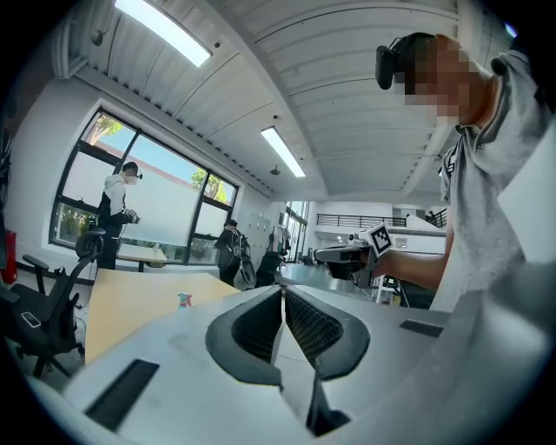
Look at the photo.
Question: The surface at [262, 100] — depth? No need to be exact. Tell me briefly.
Answer: 1.3 meters.

Question: How far away does the surface at [356, 200] sit from the point where this was shot? No need to be exact. Tell me briefly.
Answer: 3.1 meters from the camera.

Question: What is the distance between the camera and the surface at [189, 210]? No need to be exact. Tell me briefly.
Answer: Looks like 2.5 meters.

Question: Tell me which of the surface at [209, 224] and the surface at [175, 141] is more distant from the lens. Tell me briefly.
Answer: The surface at [209, 224] is further.

